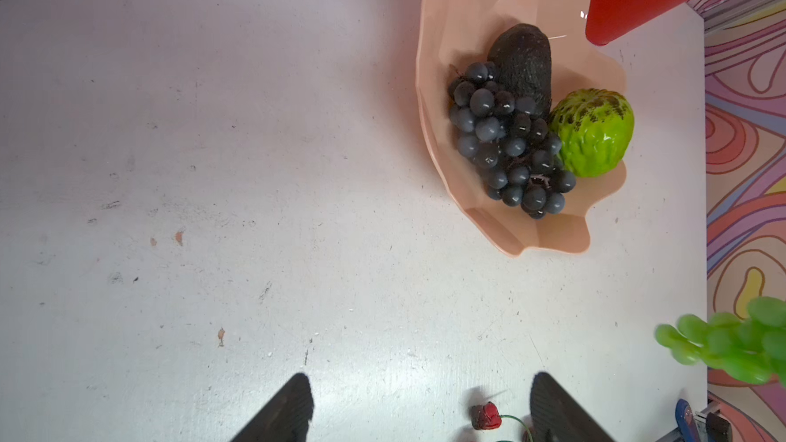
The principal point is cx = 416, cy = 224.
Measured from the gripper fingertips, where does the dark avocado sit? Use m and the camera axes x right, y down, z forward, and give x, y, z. [0.085, -0.185, 0.155]
